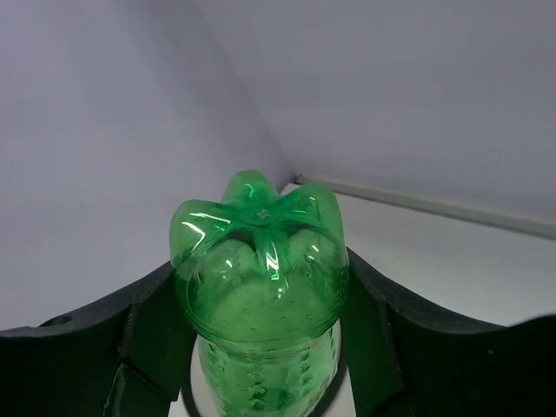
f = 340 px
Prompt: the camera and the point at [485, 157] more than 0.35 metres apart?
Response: yes

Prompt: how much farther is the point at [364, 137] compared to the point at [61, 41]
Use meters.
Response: I'd say 0.186 metres.

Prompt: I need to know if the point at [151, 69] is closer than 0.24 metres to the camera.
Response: no

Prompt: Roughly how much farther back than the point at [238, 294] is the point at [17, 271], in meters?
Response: About 0.412 metres further away.

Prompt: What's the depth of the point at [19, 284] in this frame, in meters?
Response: Approximately 0.524 metres.

